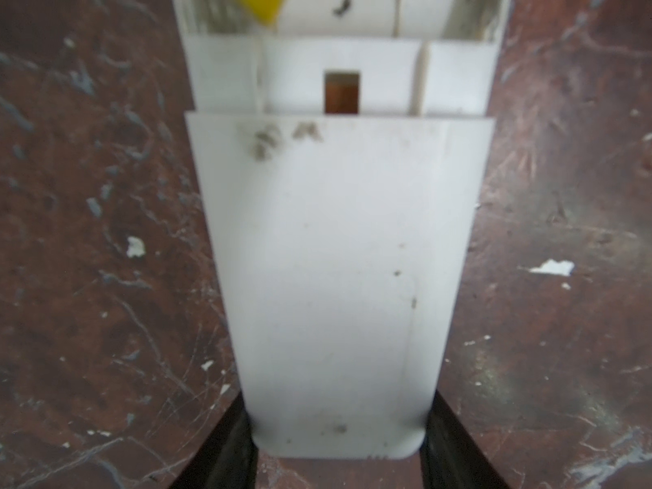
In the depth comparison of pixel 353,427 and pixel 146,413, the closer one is pixel 353,427.
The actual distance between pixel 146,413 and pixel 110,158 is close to 89 mm.
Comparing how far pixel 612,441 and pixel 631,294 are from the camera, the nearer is pixel 631,294.
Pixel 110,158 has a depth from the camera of 68 mm.
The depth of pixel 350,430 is 75 mm.
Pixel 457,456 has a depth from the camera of 69 mm.
